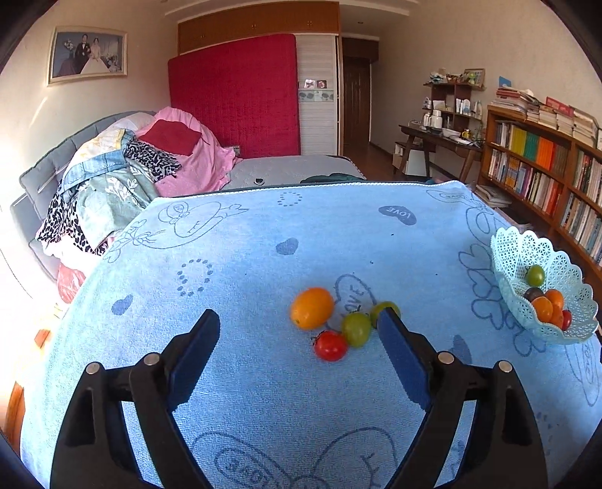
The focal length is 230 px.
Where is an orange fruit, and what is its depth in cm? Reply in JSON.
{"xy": [311, 307], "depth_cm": 20.0}
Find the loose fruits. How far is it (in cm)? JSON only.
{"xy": [330, 347], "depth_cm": 17.6}
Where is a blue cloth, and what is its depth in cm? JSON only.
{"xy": [263, 376], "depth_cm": 17.1}
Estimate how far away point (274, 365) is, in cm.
18.0
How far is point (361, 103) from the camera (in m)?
4.531
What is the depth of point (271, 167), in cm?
185.0
